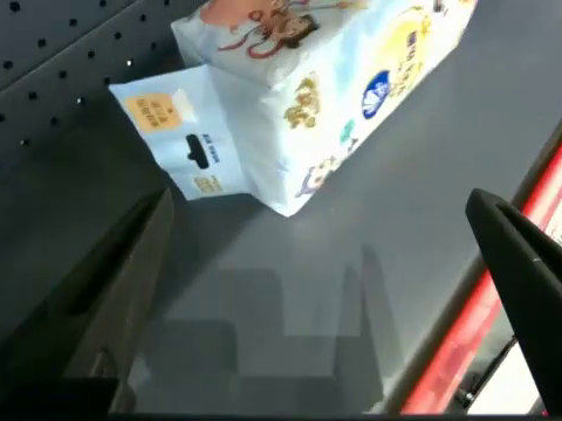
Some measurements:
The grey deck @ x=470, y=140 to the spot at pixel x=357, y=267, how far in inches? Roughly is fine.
5

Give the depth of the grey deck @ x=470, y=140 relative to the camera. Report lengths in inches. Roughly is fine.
10

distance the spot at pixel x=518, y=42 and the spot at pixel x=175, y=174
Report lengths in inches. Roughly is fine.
11

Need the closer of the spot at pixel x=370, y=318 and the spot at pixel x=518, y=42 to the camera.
spot at pixel x=370, y=318

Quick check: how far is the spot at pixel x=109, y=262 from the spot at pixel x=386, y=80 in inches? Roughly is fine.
7

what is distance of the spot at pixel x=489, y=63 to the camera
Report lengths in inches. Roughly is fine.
11

